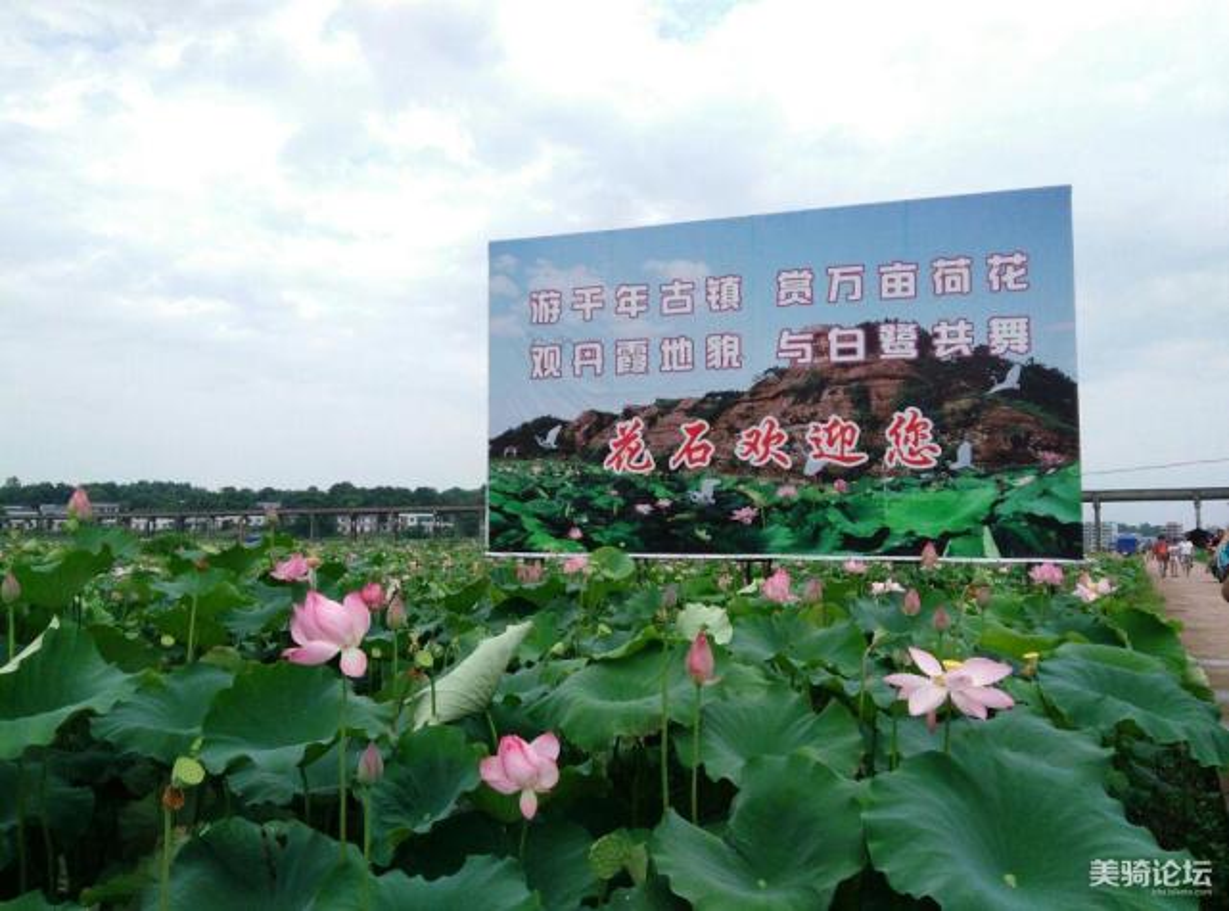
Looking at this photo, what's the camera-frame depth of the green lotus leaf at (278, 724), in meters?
3.021
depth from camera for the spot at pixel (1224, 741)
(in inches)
145.0
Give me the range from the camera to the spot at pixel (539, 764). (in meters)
2.583
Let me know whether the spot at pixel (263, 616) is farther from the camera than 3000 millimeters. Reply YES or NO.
YES
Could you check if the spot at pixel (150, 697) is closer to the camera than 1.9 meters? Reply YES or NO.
NO
